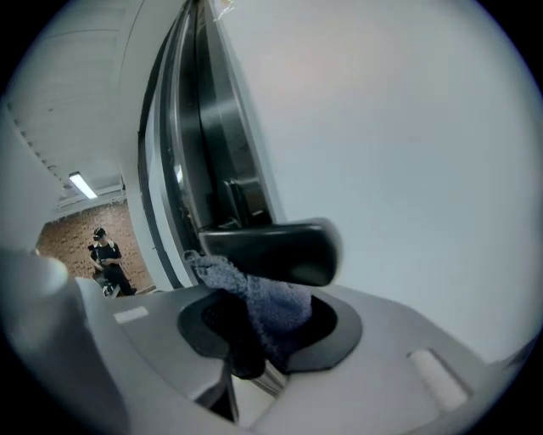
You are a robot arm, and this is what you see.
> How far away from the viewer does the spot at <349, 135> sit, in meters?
It's roughly 0.074 meters from the lens.
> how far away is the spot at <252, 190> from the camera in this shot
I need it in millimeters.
118 millimeters, roughly.
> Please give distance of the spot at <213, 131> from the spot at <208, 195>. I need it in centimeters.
That's roughly 8.1 centimeters.
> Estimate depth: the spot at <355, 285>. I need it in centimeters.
It's about 9.4 centimeters away.
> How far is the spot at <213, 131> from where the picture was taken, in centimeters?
13.4 centimeters or so.
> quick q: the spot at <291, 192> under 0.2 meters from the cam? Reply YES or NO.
YES.
